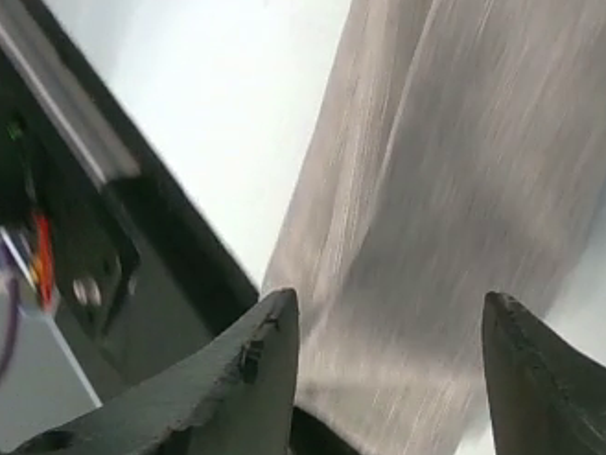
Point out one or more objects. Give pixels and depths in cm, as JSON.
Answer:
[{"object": "napkin", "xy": [514, 52], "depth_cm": 16.4}, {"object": "rail", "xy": [87, 124], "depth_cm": 36.8}]

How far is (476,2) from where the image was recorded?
163mm

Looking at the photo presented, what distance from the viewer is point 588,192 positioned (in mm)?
169

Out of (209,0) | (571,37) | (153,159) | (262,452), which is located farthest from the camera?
(153,159)

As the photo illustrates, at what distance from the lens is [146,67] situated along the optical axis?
314 mm

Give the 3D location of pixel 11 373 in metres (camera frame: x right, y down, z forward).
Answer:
(-0.199, 0.100, 0.519)

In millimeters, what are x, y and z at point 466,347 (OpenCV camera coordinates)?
(47, 34, 200)

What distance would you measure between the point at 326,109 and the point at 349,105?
0.041ft

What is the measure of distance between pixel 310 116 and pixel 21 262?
27.0 centimetres

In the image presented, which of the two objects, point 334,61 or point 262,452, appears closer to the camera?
point 262,452

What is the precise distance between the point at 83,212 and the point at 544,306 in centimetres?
24.3

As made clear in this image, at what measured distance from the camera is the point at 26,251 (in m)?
0.431

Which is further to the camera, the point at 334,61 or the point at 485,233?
the point at 334,61

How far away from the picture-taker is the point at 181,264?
33.3 cm

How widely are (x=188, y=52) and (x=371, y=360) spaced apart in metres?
0.147

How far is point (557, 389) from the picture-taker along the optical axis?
0.087 meters

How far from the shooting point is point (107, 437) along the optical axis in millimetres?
77

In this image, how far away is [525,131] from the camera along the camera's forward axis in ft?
0.557
